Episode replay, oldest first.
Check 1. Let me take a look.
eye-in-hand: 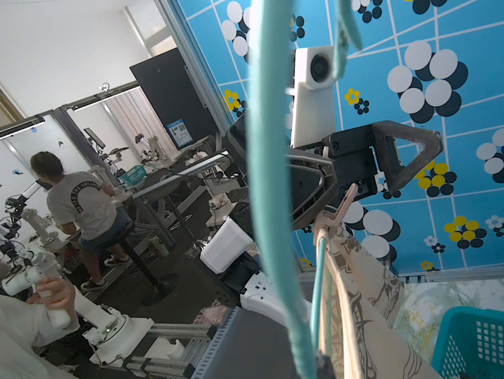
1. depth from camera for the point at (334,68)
25.6 centimetres
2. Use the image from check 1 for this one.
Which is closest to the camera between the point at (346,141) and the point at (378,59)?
the point at (346,141)
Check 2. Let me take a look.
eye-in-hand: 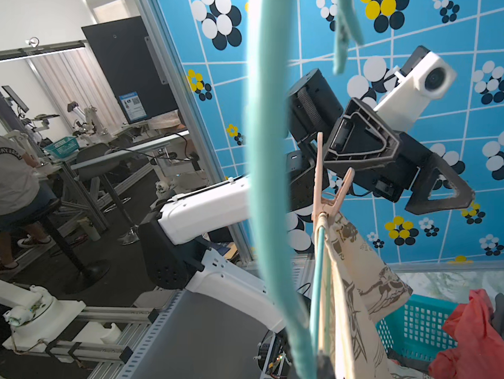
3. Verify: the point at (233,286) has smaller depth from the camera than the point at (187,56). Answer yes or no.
yes
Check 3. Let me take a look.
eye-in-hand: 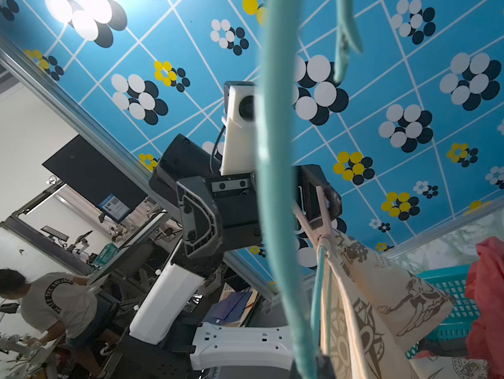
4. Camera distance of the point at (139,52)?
64.2 centimetres
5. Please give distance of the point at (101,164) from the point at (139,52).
35.5 centimetres
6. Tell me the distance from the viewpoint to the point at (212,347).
48.7 centimetres
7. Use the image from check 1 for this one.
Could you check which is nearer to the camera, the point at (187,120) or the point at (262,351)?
the point at (262,351)
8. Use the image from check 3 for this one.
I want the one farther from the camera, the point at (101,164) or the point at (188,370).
the point at (101,164)
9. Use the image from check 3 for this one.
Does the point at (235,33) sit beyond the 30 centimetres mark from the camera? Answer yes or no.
yes
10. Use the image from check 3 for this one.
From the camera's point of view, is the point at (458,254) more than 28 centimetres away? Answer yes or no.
yes
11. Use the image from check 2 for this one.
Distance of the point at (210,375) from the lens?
63.0 centimetres
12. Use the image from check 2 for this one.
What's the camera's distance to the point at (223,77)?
70.6 centimetres
